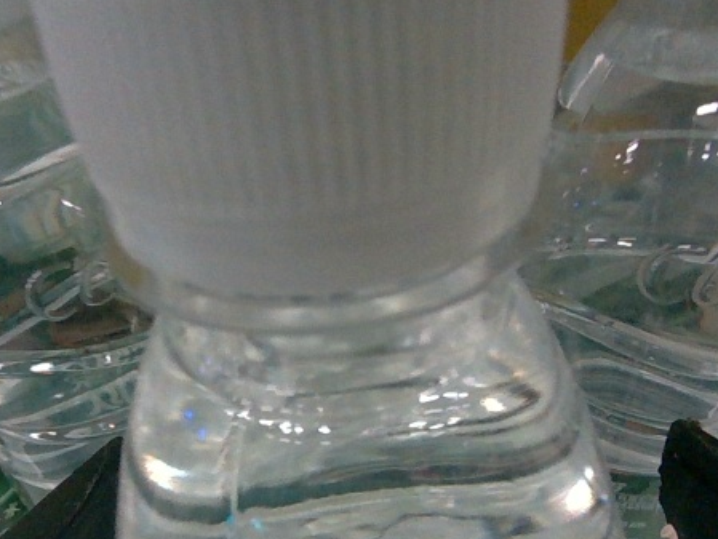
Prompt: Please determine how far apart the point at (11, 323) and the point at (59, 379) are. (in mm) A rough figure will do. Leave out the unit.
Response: 15

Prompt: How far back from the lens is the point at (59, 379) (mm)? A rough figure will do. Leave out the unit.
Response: 129

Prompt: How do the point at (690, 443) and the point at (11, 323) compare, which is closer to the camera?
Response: point at (690, 443)

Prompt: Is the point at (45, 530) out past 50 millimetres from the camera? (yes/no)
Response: Yes.

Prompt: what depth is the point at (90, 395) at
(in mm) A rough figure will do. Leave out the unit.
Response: 131

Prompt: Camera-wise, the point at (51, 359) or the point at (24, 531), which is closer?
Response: point at (24, 531)

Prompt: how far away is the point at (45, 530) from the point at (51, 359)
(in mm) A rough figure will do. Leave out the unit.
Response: 59

